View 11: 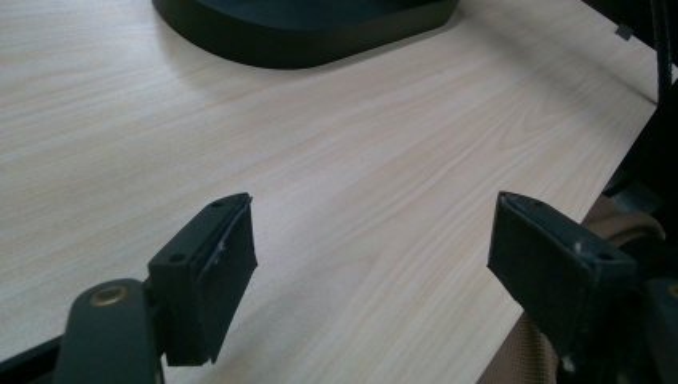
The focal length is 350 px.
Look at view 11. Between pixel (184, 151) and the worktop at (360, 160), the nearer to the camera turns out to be pixel (184, 151).
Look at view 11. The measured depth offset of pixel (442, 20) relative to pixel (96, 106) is 144 millimeters.
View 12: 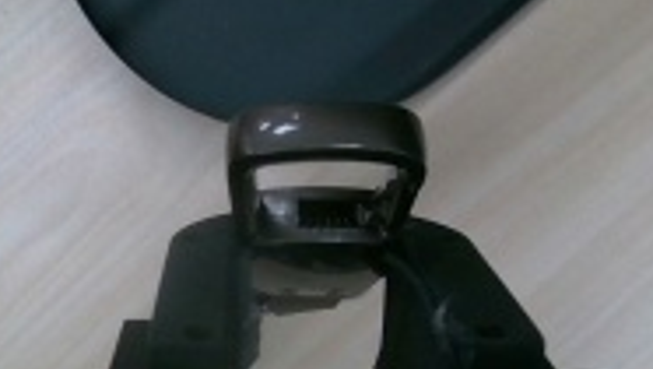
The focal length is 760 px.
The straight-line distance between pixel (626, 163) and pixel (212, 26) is 157 millimeters.
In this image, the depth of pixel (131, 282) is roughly 265 millimeters.
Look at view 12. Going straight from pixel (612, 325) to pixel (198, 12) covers 189 millimeters.
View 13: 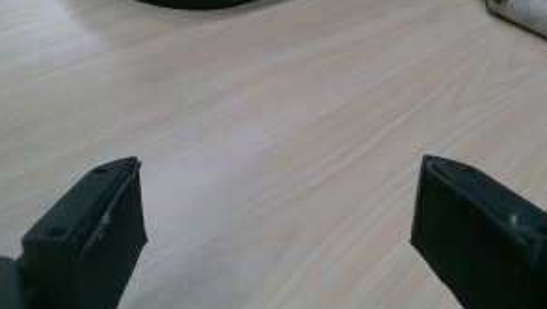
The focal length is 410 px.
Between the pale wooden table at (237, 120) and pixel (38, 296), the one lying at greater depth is the pale wooden table at (237, 120).
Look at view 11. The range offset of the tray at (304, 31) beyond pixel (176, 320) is 142 millimeters.
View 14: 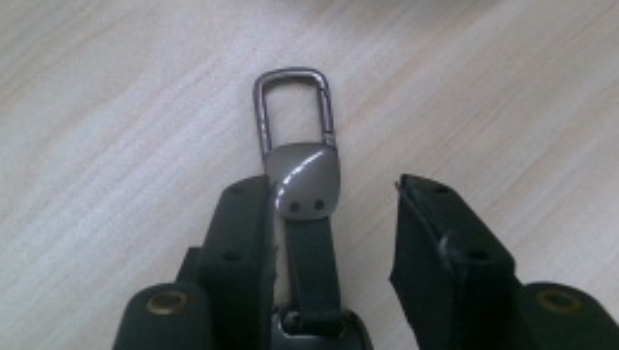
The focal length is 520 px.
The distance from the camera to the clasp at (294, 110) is 150 millimeters.
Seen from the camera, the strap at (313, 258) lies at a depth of 128 millimeters.
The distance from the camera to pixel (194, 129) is 146 millimeters.
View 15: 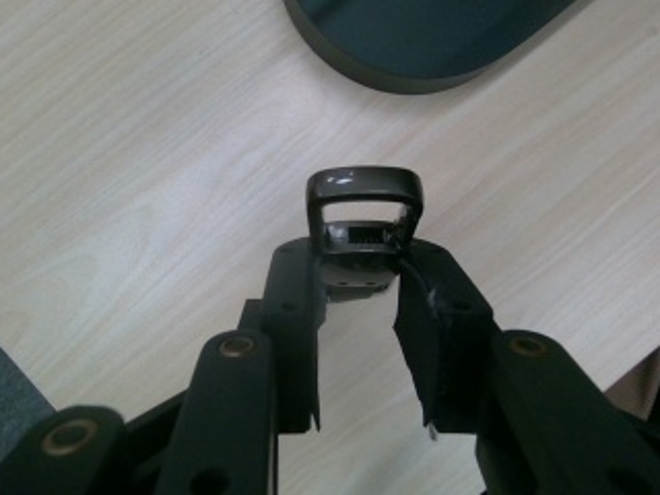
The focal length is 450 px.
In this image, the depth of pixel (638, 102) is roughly 268 millimeters.
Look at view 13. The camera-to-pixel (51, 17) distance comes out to 189 millimeters.
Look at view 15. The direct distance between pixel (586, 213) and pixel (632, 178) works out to 35 millimeters.
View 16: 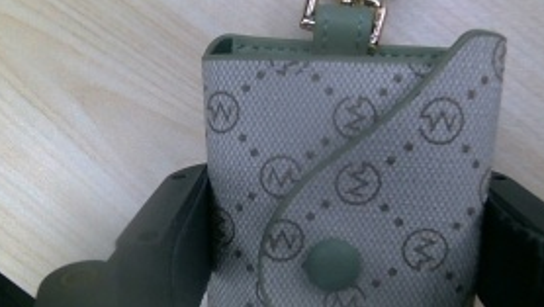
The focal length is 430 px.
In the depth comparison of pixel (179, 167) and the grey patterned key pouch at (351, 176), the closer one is the grey patterned key pouch at (351, 176).
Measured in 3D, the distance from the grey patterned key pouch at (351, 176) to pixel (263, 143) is 17 millimeters.
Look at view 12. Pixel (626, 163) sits 289 millimeters from the camera.
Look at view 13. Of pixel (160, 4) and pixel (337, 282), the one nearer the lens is pixel (337, 282).
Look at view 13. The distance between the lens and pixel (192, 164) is 171 millimeters.
